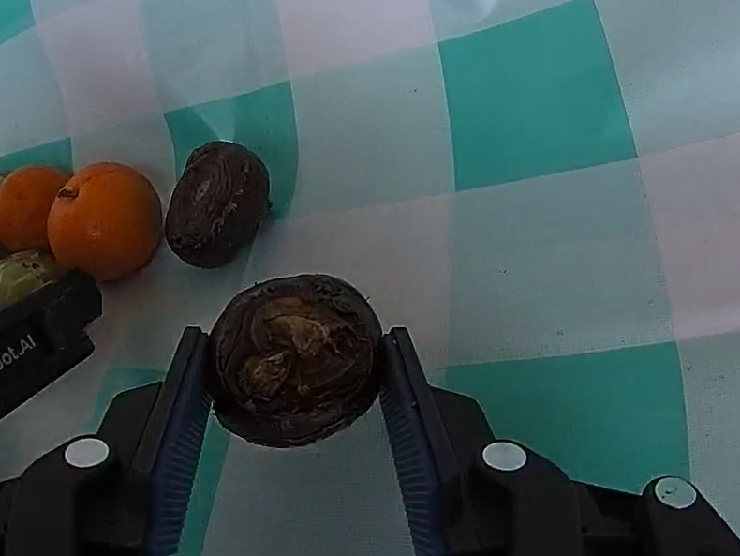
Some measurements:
(1) Edge to edge, how wide is the dark fruit?
Solution: The physical width of the dark fruit comes out to 3.4 cm.
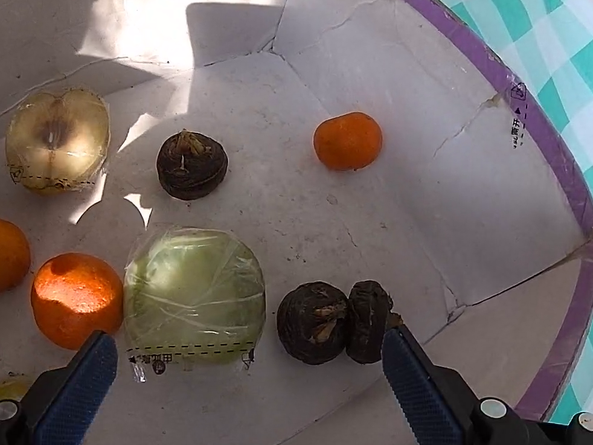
(2) Edge to edge, how wide is the wrapped green fruit?
Solution: The physical width of the wrapped green fruit comes out to 6.1 cm.
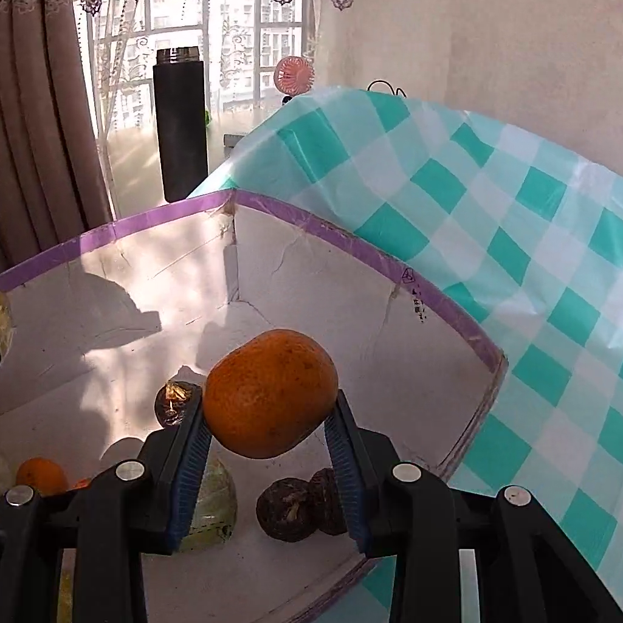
(3) Edge to edge, how wide is the round orange mandarin?
Solution: The physical width of the round orange mandarin comes out to 4.1 cm.
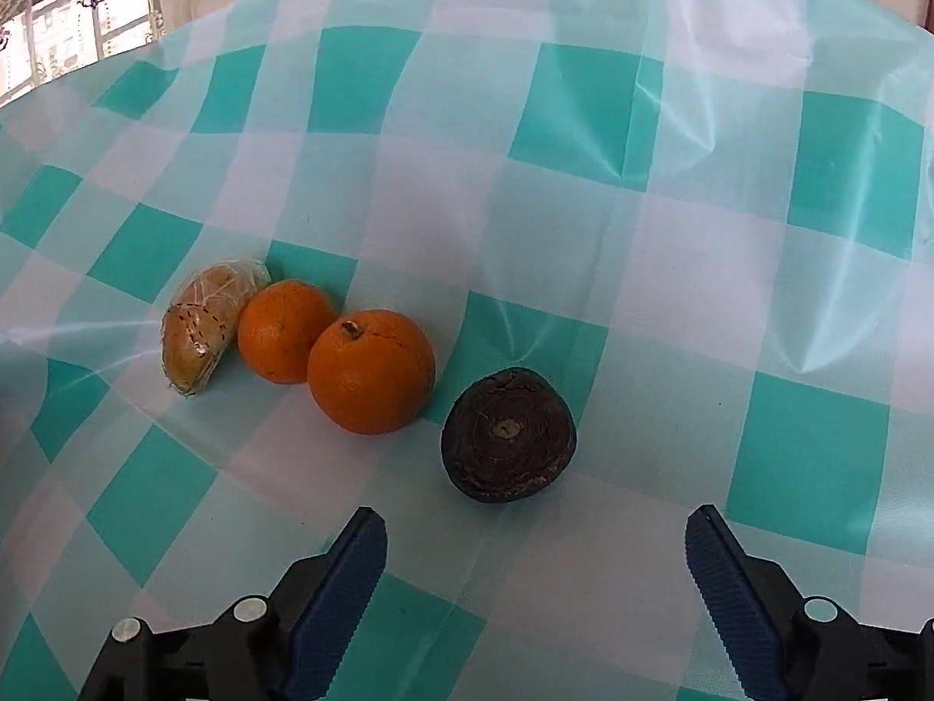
(4) Edge to edge, how wide is the dark brown round fruit?
Solution: The physical width of the dark brown round fruit comes out to 4.2 cm.
